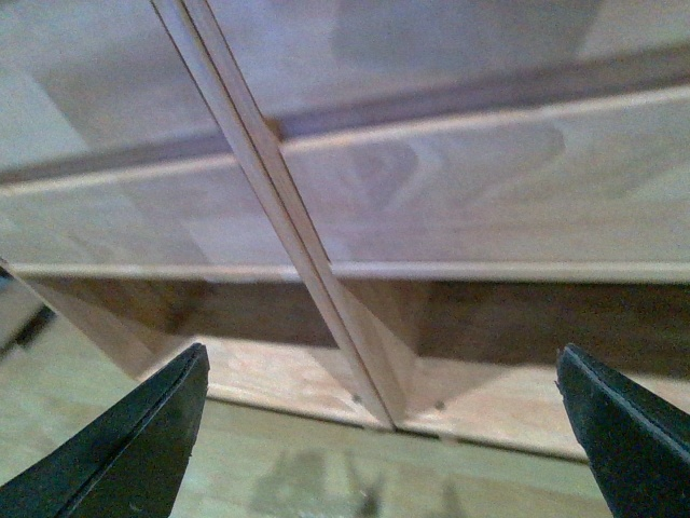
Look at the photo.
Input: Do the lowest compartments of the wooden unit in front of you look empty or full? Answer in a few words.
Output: They look empty.
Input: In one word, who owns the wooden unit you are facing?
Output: Unknown
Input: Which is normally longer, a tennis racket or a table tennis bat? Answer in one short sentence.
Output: A tennis racket is normally longer than a table tennis bat.
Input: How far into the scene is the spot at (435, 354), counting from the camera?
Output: 73 cm from the camera.
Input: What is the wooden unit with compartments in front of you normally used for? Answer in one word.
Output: Storage
